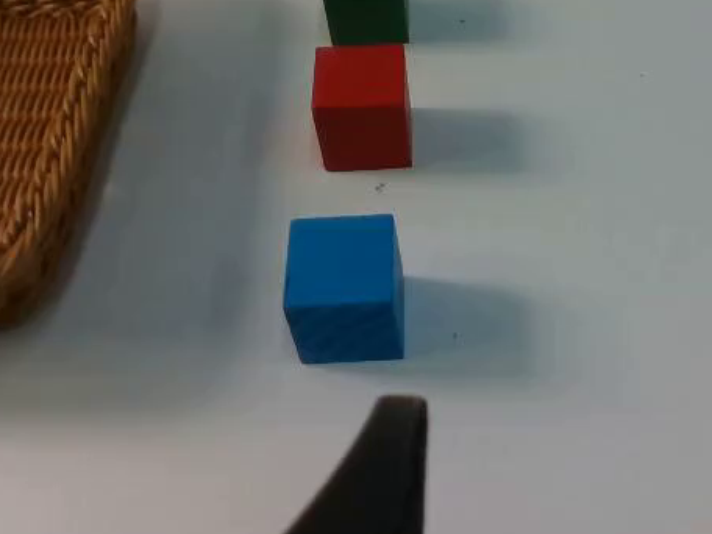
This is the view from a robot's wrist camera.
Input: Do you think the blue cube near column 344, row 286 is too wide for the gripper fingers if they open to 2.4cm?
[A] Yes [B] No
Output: [A] Yes
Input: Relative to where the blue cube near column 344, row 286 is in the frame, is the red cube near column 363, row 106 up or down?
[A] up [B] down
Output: [A] up
